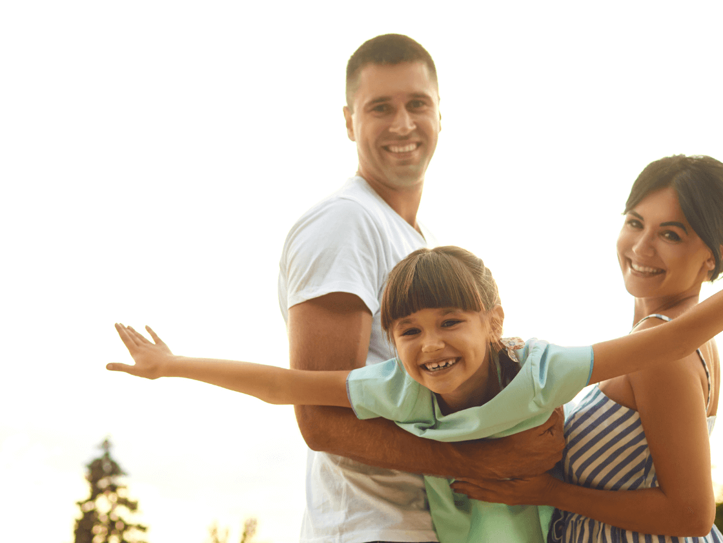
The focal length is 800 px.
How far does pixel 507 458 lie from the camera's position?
2817 millimetres

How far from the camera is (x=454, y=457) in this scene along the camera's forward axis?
2.84 meters

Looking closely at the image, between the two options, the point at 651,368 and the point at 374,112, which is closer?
the point at 651,368

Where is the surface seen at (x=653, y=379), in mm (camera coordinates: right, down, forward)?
(1019, 375, 2781)

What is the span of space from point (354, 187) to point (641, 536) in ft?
5.95

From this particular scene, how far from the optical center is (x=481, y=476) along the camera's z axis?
9.36 feet

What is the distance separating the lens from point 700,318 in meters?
2.65

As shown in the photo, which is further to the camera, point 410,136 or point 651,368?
point 410,136

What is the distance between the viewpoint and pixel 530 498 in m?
2.91

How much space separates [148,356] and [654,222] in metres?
2.02

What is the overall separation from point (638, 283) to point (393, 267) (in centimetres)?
96

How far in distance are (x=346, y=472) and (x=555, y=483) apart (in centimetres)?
77

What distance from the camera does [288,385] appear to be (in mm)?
2916

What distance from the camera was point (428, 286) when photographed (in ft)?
9.17

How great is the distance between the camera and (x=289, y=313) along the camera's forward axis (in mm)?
3129

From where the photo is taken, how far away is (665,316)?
9.49 ft

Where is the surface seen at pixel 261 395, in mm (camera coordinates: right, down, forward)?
(-367, 457, 2955)

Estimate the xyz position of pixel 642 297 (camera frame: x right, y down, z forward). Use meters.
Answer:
(1.13, 0.10, 3.19)

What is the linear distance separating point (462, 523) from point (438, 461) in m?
0.31

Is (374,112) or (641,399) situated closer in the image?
(641,399)

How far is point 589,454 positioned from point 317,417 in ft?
3.32
